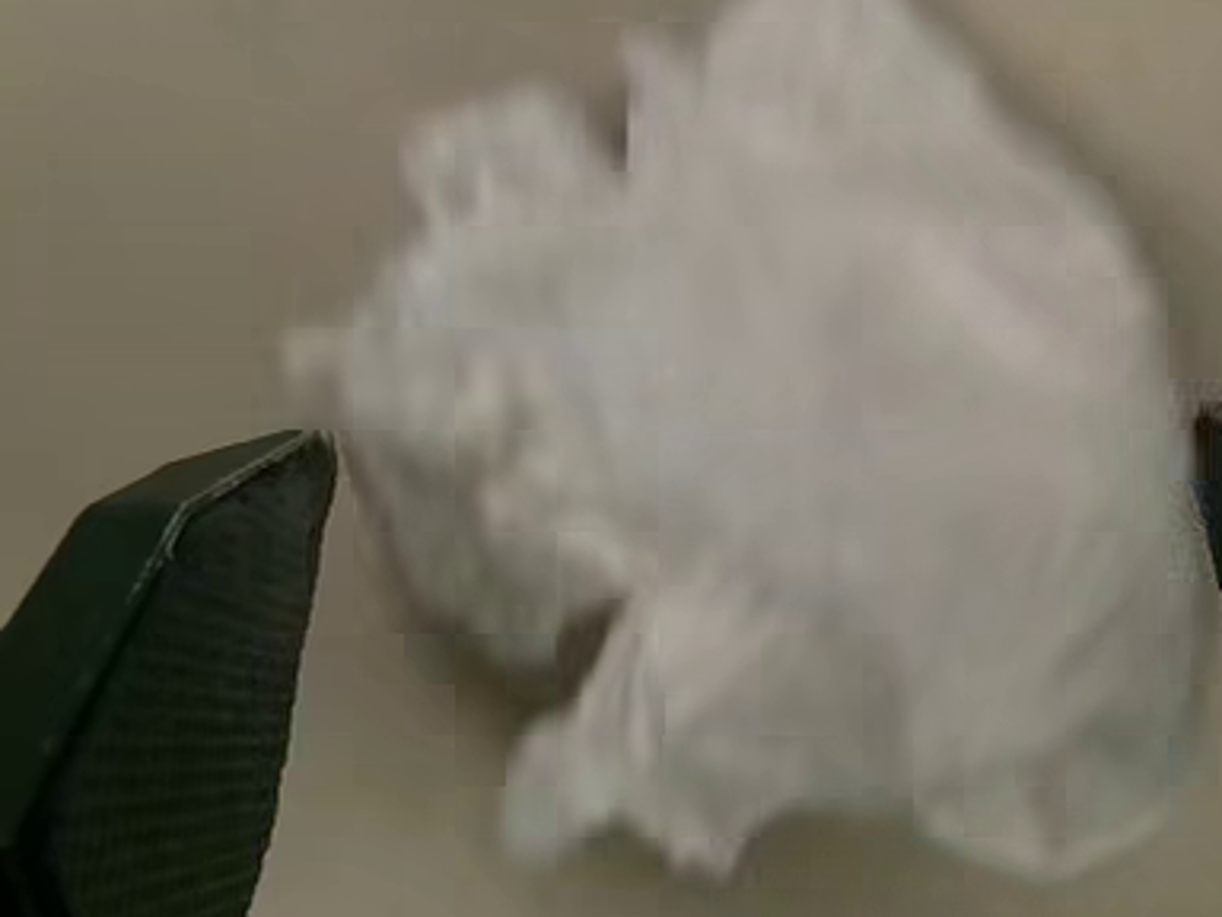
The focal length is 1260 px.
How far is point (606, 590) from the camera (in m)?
0.101
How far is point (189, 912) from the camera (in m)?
0.071
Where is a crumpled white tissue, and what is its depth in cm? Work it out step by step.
Pixel: (806, 428)
Edges: (621, 126), (973, 862)
Size in pixels = √((973 − 621)² + (862 − 126)²) = 816 px
True size ≈ 6.8 cm
Distance = focal length × true size ÷ size in pixels = 1260 × 6.8 ÷ 816 = 10.5 cm
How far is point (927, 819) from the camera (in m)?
0.094
